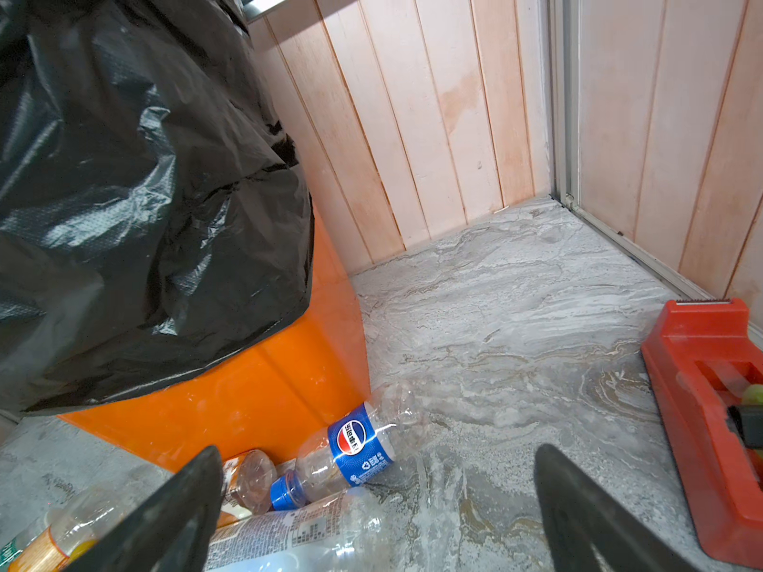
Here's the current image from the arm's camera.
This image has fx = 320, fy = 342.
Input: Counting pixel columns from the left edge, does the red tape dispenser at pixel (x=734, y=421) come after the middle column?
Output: Yes
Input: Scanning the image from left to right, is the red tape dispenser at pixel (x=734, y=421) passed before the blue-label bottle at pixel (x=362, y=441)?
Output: No
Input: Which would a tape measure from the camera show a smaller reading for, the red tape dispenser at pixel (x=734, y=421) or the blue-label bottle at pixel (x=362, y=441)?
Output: The red tape dispenser
